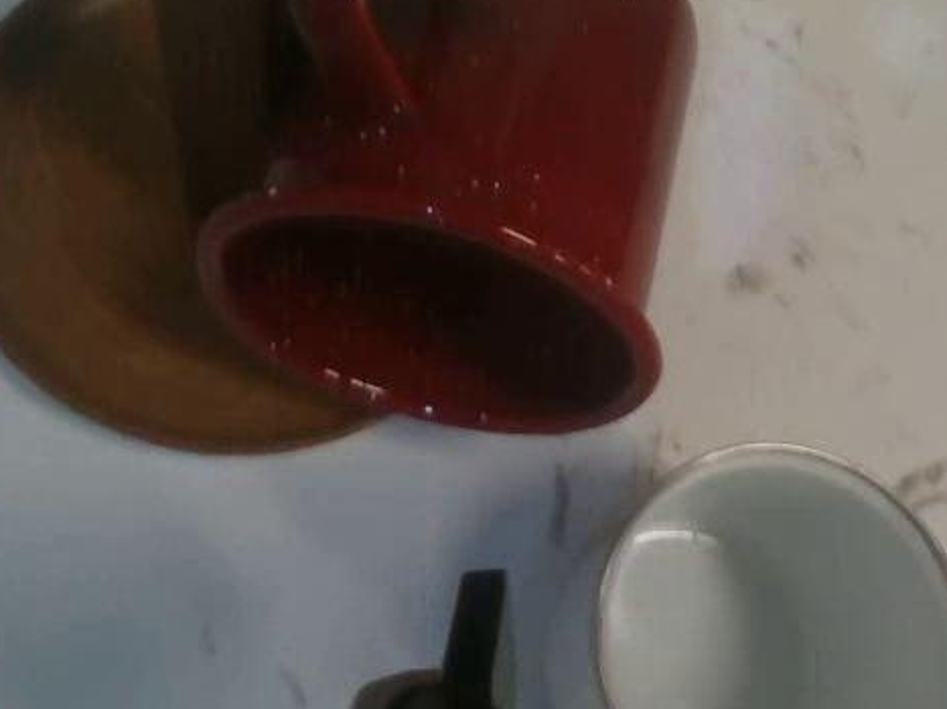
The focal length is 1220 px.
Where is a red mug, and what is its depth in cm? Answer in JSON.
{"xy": [441, 254], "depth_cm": 30.6}
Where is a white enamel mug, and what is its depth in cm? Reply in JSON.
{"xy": [769, 618], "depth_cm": 33.5}
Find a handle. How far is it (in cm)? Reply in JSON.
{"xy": [355, 61], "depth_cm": 21.3}
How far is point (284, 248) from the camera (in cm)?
27.9
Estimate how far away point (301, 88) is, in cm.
23.5
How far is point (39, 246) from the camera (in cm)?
31.9
